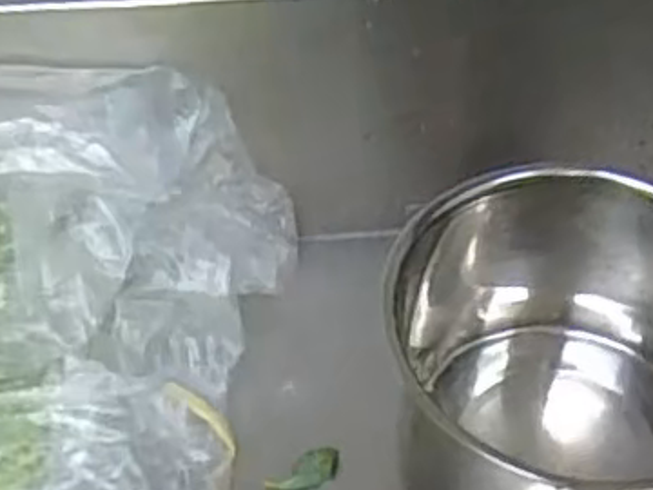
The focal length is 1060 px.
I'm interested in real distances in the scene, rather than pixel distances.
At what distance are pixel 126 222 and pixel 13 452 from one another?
120 mm

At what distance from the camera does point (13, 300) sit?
509 mm

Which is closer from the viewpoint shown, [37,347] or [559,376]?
[37,347]

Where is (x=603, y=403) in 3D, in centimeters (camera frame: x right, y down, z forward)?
(14.4, 8.3, 54.0)

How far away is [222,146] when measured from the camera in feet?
1.798

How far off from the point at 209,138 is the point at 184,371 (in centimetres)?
11.8

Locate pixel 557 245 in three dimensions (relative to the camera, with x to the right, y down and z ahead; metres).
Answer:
(0.113, 0.000, 0.510)

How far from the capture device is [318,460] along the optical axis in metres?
0.520

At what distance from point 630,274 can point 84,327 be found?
260 millimetres

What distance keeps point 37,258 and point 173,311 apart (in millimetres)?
75

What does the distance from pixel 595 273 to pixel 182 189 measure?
0.208 m

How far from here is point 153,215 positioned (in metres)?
0.527

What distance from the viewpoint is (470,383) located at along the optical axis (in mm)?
549

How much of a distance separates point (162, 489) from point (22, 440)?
0.227 feet

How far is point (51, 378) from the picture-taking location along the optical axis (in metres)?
0.522

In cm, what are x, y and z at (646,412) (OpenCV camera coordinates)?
(16.5, 8.6, 53.1)

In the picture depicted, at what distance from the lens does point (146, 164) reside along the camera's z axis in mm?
507

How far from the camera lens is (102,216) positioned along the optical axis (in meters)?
0.519

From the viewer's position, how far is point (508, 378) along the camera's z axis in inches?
21.58
